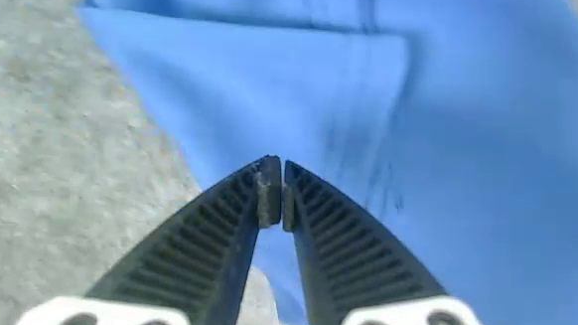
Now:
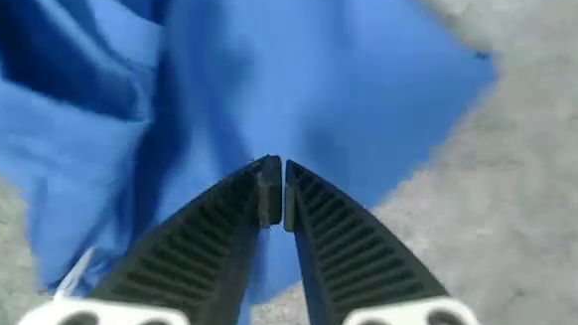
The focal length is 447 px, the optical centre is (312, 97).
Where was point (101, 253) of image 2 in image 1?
hidden
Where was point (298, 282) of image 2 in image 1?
hidden
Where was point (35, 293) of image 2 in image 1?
hidden
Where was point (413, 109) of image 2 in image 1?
[557, 177]
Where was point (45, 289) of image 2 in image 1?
hidden
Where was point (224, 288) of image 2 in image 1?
on the gripper
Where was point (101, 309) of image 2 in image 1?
on the gripper
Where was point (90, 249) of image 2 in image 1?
hidden
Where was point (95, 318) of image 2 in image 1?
on the gripper
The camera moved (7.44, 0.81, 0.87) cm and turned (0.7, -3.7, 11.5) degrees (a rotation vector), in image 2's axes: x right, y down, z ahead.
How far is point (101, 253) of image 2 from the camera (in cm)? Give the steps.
In image 1: hidden, so can't triangulate
Depth ≈ 16.0 cm
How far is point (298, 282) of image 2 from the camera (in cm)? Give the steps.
In image 1: hidden, so can't triangulate
Depth ≈ 18.0 cm
